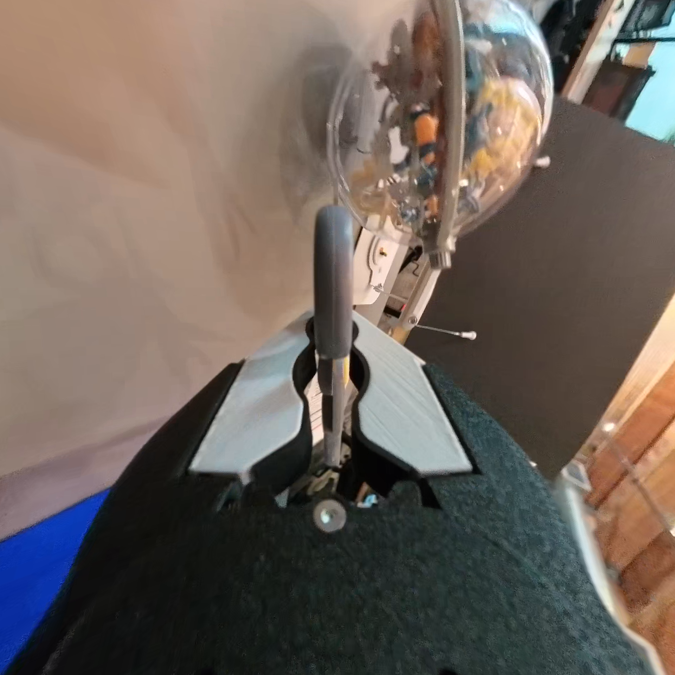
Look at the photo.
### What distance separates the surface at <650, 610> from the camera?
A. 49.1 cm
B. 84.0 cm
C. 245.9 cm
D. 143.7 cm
C

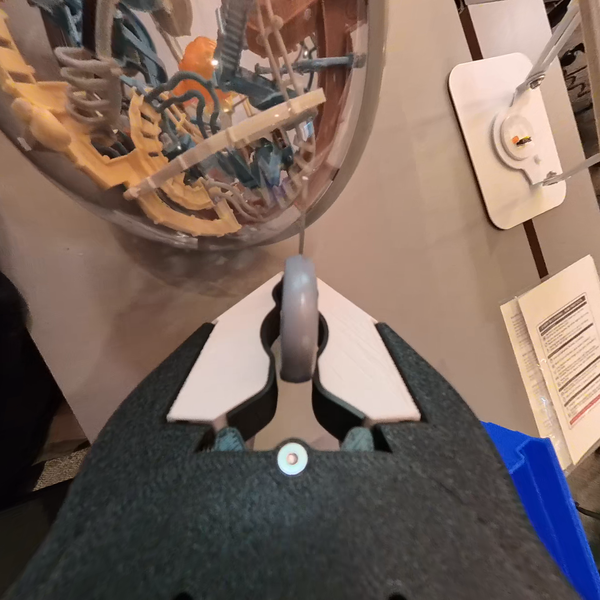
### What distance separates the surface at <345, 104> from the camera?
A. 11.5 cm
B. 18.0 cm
A

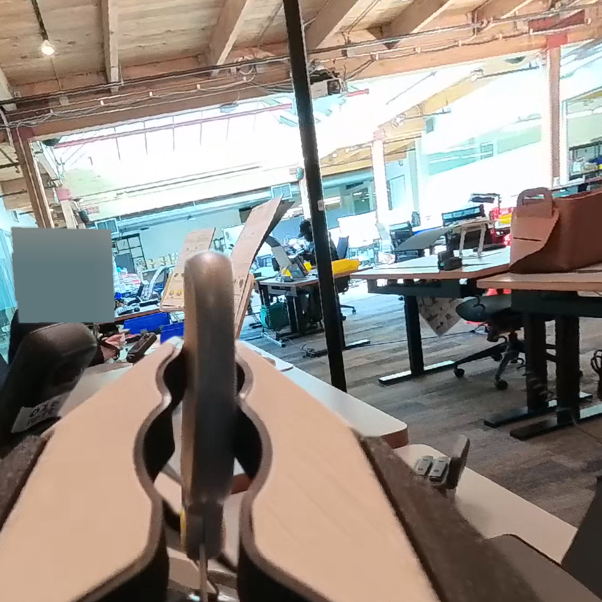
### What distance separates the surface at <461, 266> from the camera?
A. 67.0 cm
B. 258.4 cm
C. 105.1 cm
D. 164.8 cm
B

